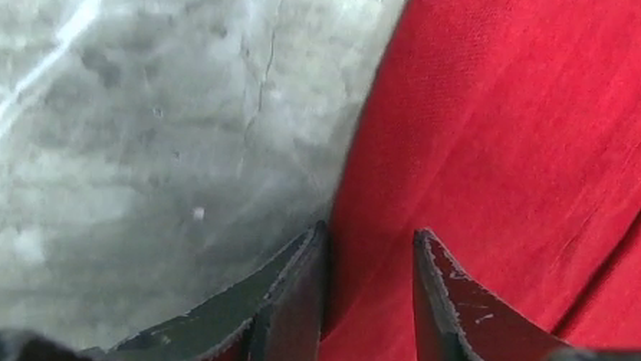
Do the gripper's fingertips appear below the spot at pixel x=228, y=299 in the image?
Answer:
No.
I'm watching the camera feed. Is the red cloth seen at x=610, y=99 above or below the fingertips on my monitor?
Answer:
In the camera image, the red cloth seen at x=610, y=99 is above the fingertips.
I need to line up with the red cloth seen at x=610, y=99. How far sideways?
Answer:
8.0 cm to the right, approximately.
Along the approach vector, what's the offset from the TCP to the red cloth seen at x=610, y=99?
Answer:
5.8 cm along the approach axis.
